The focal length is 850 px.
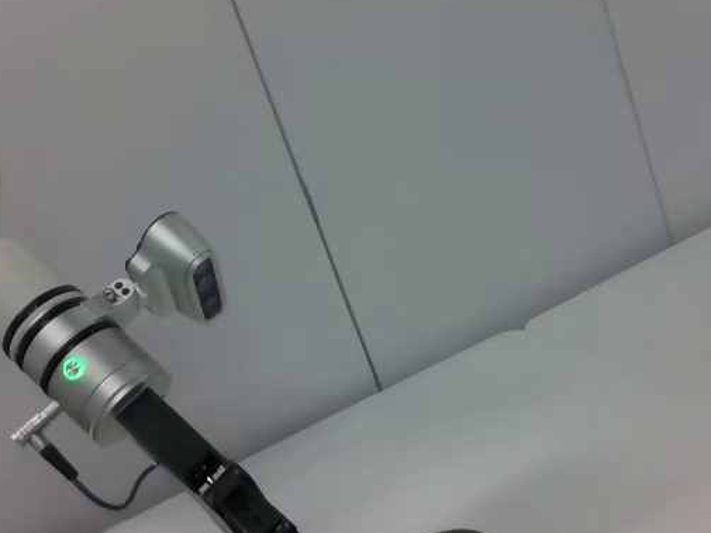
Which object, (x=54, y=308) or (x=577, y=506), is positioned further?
(x=577, y=506)

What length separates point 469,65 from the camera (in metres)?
0.886

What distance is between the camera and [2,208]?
76.4 centimetres

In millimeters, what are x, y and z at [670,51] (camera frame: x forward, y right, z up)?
(960, 352, 241)

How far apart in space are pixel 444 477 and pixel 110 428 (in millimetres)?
280

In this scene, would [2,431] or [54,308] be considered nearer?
[54,308]

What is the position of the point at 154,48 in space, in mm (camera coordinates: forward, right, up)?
(791, -186, 201)

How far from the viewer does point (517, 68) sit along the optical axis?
35.55 inches

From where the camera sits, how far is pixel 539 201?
92.5cm

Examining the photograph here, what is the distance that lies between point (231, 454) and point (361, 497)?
0.226 meters

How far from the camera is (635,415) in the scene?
617 mm

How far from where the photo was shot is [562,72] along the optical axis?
92.0 centimetres

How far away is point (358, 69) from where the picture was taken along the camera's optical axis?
0.851m

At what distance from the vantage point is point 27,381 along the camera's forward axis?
2.587ft

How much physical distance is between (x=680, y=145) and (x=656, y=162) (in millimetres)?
37

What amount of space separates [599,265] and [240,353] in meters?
0.412

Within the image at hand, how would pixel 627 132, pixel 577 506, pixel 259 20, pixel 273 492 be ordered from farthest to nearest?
pixel 627 132 > pixel 259 20 > pixel 273 492 > pixel 577 506

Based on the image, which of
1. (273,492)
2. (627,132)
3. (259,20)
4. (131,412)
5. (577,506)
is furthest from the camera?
(627,132)

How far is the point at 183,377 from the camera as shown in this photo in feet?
2.702

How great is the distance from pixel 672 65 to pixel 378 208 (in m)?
0.383

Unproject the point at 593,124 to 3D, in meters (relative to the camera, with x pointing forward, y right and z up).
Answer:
(0.937, 0.261, 0.156)

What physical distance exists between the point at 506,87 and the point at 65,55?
43.9 centimetres

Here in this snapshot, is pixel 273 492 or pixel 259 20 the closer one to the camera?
pixel 273 492
